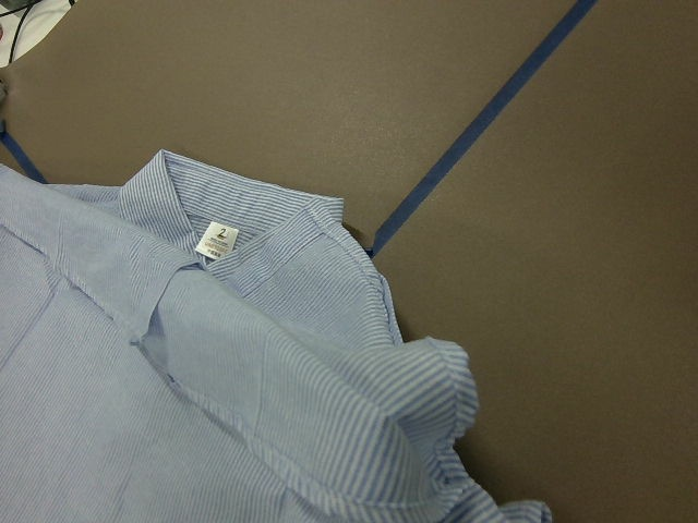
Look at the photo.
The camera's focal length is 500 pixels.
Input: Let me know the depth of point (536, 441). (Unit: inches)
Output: approximately 9.7 in
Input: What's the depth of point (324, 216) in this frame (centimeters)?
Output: approximately 31.4 cm
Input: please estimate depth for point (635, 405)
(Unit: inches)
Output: approximately 9.4 in
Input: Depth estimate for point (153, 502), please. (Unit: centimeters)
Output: approximately 28.9 cm
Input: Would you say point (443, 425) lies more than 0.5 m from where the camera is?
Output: nope
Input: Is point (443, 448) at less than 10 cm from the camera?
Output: nope
